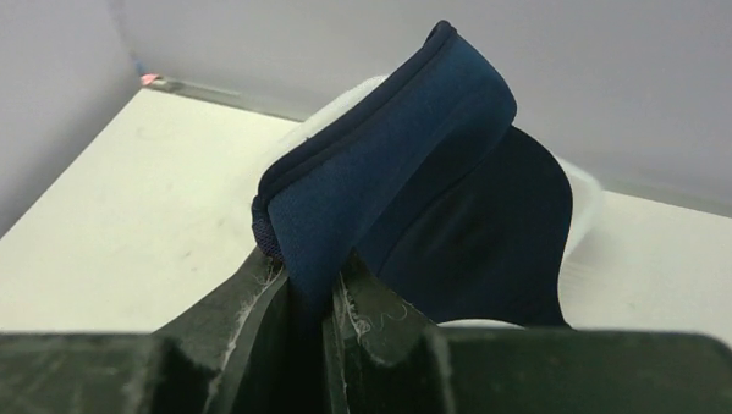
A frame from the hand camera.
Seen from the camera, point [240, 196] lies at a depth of 764 mm.
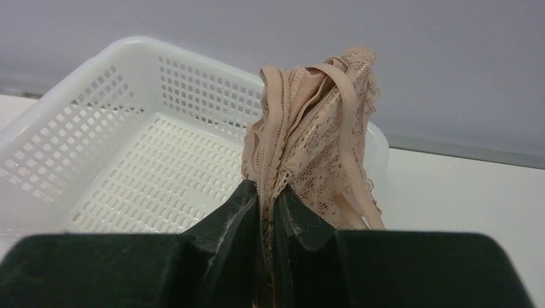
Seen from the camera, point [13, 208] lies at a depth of 274 mm.
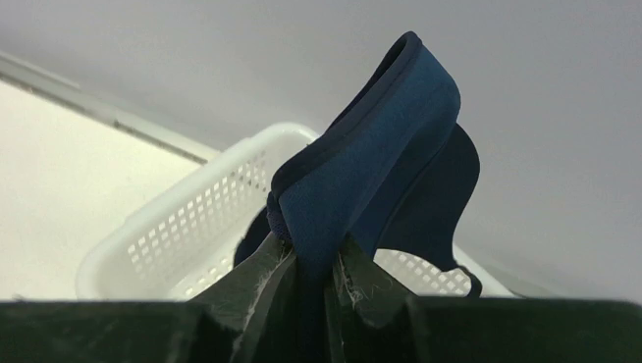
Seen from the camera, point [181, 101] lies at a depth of 489 mm.
